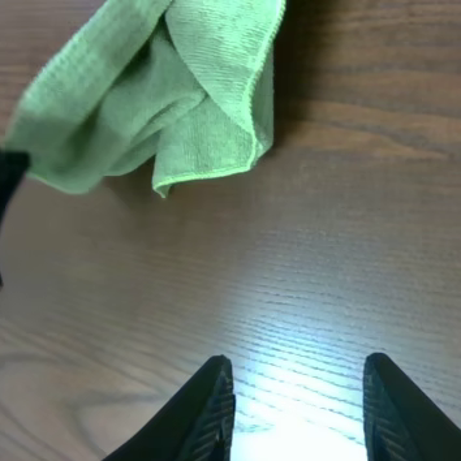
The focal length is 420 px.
Say whether the green fabric at (154, 89) is less than 0.4 m from the pincer tips. (yes/no)
Answer:
yes
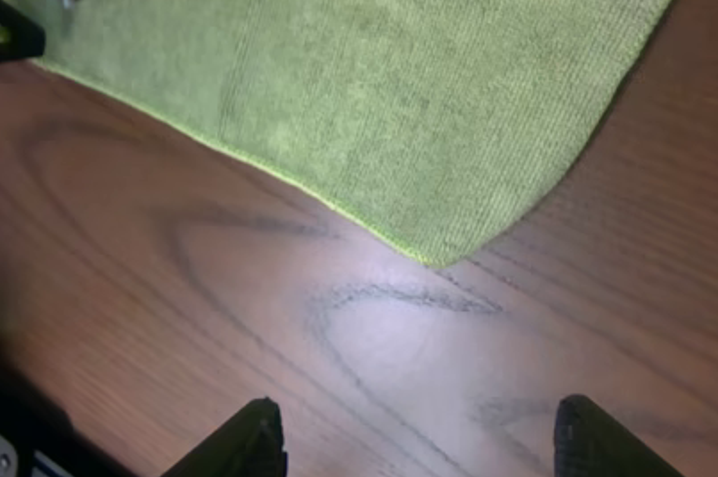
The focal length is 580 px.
Say whether the green fabric at (387, 52) is less than 0.09 m from the pincer tips. (yes/no)
Answer:
no
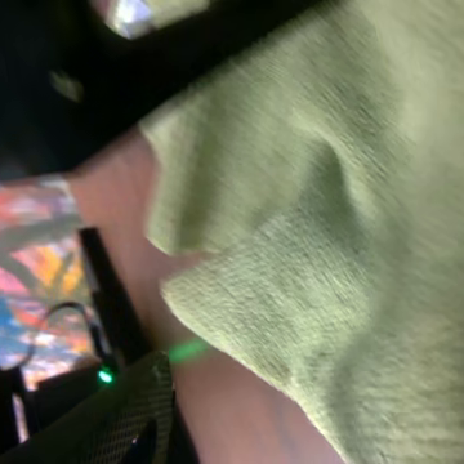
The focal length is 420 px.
Say whether the green fabric at (435, 161) is less than 0.029 m from the pincer tips. (yes/no)
Answer:
no
